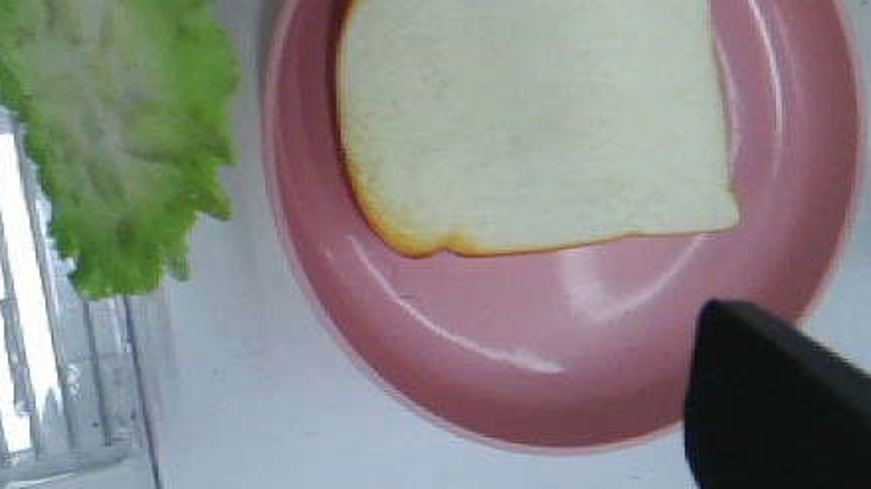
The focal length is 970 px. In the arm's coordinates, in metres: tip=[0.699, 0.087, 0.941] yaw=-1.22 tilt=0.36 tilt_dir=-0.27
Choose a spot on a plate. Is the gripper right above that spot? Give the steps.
Plate: at (545, 349)
Going straight down, the gripper lands at: (217, 211)
Offset right in the picture ≈ 0.126 m
Offset up in the picture ≈ -0.064 m
Picture right, in the arm's axes = (cos(yaw), sin(yaw)) = (cos(-1.22), sin(-1.22)) = (0.344, -0.939)
Picture up, in the arm's axes = (-sin(yaw), cos(yaw)) = (0.939, 0.344)
Move = offset right × picture right + offset up × picture up = 0.126 × (0.344, -0.939) + (-0.064) × (0.939, 0.344) = (-0.017, -0.140) m
New position = tip + move = (0.699, 0.087) + (-0.017, -0.140) = (0.682, -0.053) m
Length of the move = √((-0.017)² + (-0.140)²) = 0.141 m
Lined up (within 0.02 m)? 0.141 ≥ 0.02, so no
